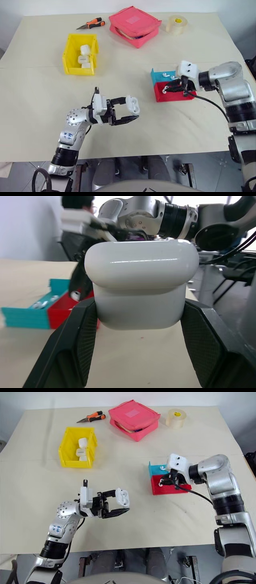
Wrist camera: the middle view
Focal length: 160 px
Input: Distance of the case at (140, 281) from the lens (inches)?
Output: 2.9
Input: Depth of the point at (78, 334) from the viewer (inches)?
Output: 2.5
Input: In this picture, how far from the camera is the point at (141, 289) (inches)?
Output: 3.0
Input: The point at (141, 289) and the point at (195, 251): distance (inches)?
Output: 1.2
Input: I'd like the distance from the camera to the point at (136, 264). Use inches.
Output: 2.8
Input: From the camera, how far is the point at (203, 326) (inches)?
Output: 2.6
Input: Range to the point at (195, 251) (inches)?
Output: 2.9
